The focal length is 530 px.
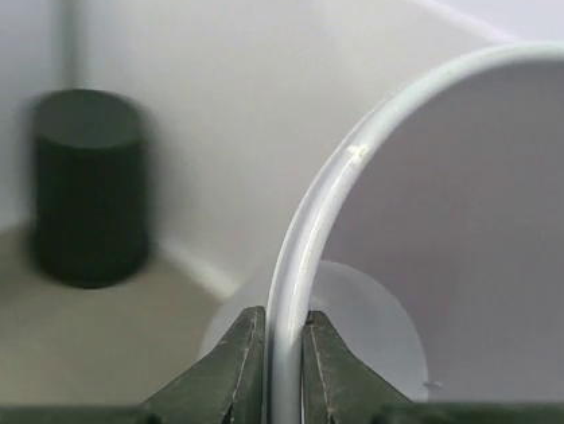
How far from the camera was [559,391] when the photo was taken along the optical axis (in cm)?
23.5

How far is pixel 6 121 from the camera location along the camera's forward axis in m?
0.967

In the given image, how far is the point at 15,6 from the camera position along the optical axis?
87.8cm

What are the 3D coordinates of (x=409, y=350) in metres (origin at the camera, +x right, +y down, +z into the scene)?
(0.064, 0.069, 0.257)

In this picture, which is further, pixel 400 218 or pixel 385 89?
pixel 385 89

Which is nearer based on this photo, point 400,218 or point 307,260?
point 307,260

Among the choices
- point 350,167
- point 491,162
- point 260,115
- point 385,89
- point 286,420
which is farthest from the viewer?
point 260,115

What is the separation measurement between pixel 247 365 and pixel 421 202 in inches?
6.12

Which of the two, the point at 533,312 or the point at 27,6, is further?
the point at 27,6

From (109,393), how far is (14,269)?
30.5 centimetres

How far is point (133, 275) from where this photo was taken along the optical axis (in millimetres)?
963

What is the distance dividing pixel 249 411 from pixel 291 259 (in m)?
0.052

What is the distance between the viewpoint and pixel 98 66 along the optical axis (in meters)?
0.980

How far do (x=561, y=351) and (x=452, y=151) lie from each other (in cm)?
11.0

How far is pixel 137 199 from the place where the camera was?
91.7cm

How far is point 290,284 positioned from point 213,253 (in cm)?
86.5

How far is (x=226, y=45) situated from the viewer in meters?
0.792

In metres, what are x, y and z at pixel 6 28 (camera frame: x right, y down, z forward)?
(-0.446, -0.295, 0.885)

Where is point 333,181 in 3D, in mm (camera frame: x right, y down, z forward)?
(14, -8, 144)

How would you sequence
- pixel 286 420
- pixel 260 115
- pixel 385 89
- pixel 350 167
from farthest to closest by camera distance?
1. pixel 260 115
2. pixel 385 89
3. pixel 350 167
4. pixel 286 420

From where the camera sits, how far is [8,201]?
3.458ft

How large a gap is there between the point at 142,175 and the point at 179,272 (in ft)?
0.663

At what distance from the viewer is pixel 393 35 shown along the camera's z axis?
642mm
